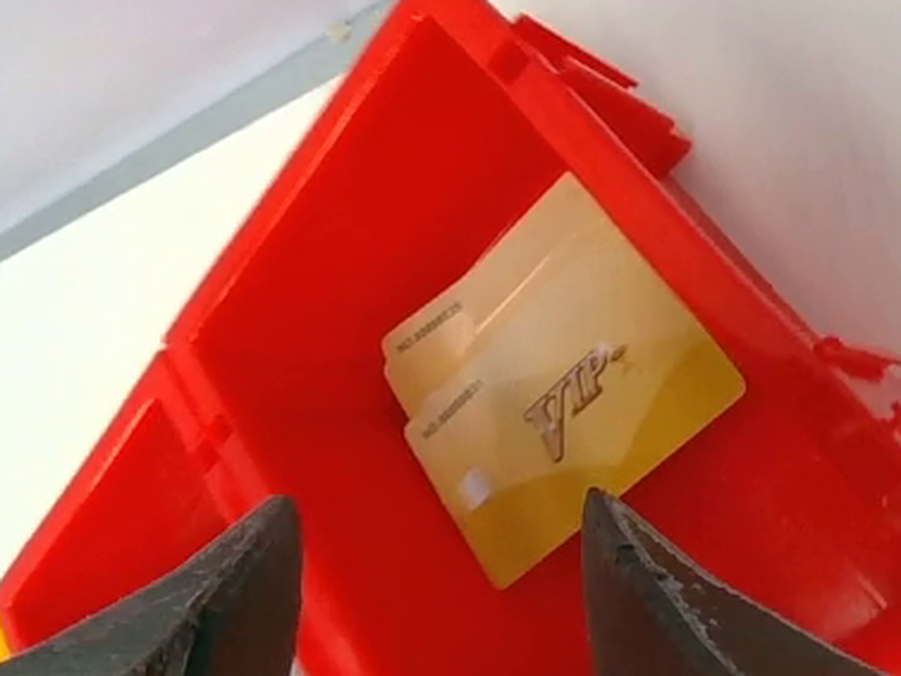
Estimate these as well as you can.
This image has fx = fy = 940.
To center on the tan-yellow credit card located at (x=591, y=378), the arm must translate right.
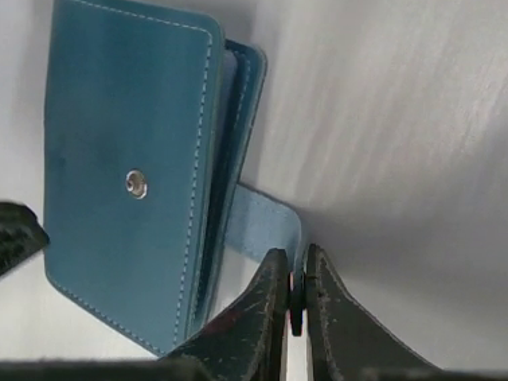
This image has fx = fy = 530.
To center on the card holder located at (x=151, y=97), the arm must translate left.
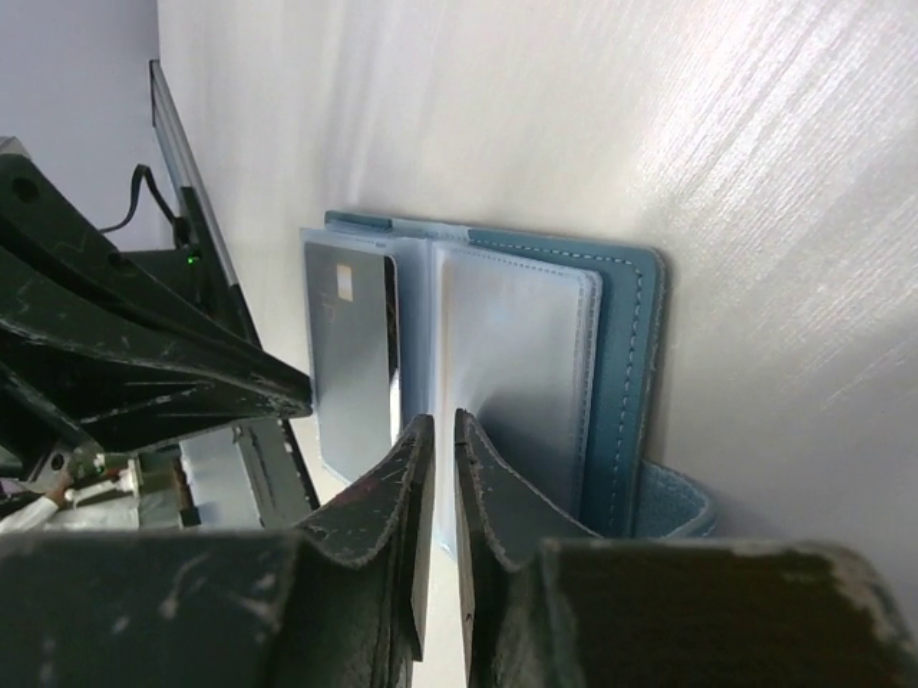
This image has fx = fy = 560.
To center on the dark grey VIP card, the arm must translate left.
